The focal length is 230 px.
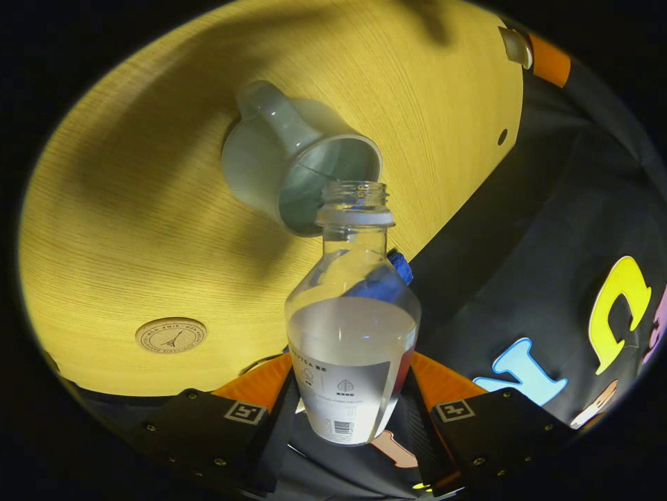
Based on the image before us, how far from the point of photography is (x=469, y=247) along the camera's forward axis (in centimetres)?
42.0

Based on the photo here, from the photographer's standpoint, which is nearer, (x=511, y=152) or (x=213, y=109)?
(x=213, y=109)

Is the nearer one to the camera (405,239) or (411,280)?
(405,239)

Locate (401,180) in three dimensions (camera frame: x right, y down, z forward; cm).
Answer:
(9.2, -11.0, 28.0)

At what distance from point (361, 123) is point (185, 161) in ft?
0.53

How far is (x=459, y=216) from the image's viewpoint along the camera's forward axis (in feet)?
1.48

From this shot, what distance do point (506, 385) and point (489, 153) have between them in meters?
0.59

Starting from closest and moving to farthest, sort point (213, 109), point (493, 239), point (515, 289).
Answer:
point (213, 109) → point (515, 289) → point (493, 239)

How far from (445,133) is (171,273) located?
1.231ft

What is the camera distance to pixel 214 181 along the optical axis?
12.3cm

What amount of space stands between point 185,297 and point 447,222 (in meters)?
0.51

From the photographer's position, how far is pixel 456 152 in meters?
0.29

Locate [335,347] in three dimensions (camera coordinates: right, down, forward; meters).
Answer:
(0.000, 0.041, 0.076)

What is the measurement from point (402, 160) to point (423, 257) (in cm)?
28.9

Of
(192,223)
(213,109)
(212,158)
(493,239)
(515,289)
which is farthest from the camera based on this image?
(493,239)

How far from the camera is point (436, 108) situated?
0.671 feet

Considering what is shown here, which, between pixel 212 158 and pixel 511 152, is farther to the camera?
pixel 511 152

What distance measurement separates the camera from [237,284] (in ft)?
0.67

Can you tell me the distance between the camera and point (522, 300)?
324 millimetres

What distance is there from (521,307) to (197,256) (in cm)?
54.2

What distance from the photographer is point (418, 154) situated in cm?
25.5

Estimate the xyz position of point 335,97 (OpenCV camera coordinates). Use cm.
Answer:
(-0.2, -14.9, 14.8)

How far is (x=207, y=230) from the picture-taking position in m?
0.14
